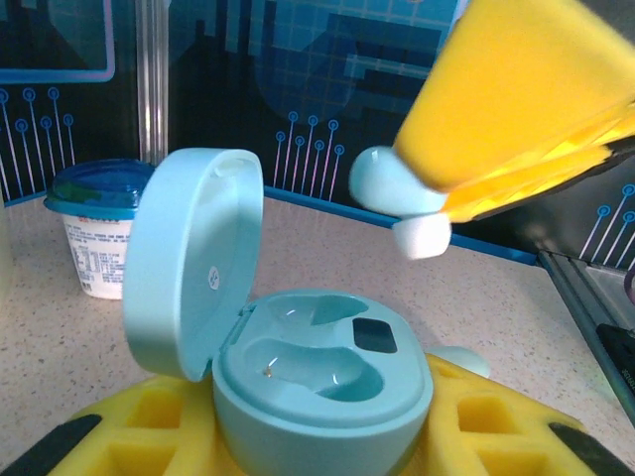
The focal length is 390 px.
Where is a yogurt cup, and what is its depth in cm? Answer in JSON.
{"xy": [95, 195], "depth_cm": 31.3}
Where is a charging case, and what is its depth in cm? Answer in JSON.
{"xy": [322, 379], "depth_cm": 6.7}
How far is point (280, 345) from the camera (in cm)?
7.0
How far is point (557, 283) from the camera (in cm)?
53.7
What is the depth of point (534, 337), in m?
0.41
